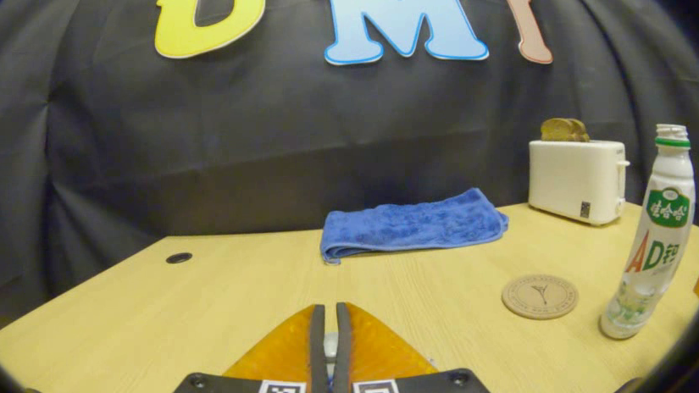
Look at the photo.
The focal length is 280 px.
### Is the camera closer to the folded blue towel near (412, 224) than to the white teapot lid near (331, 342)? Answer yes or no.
no

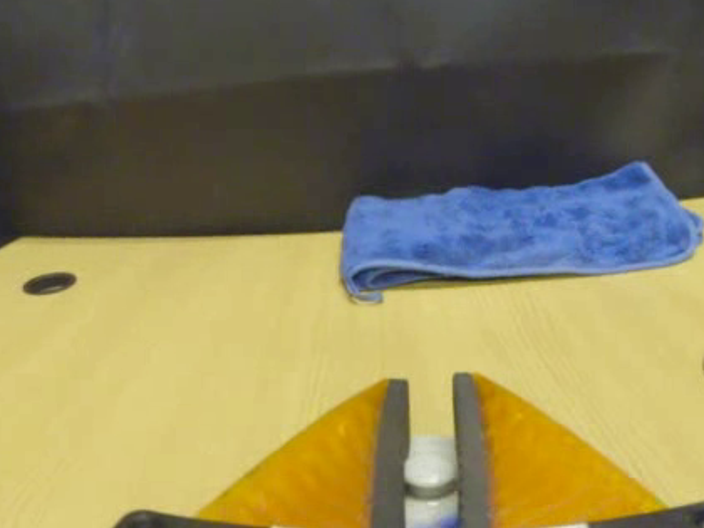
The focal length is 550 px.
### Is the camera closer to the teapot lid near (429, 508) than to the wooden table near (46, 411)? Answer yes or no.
yes

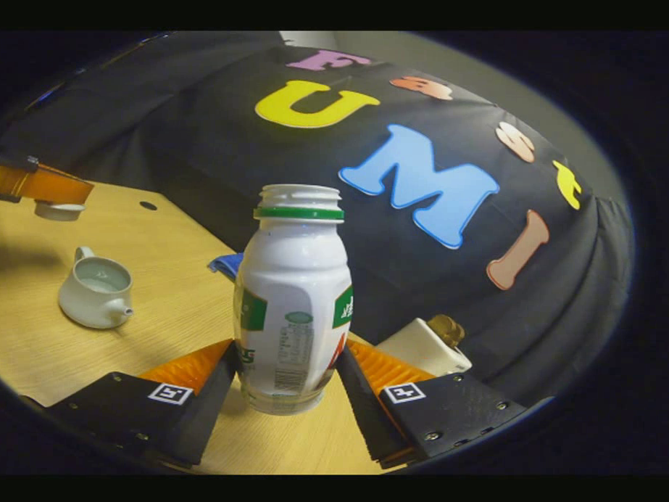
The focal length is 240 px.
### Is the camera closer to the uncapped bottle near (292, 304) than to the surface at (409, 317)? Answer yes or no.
yes

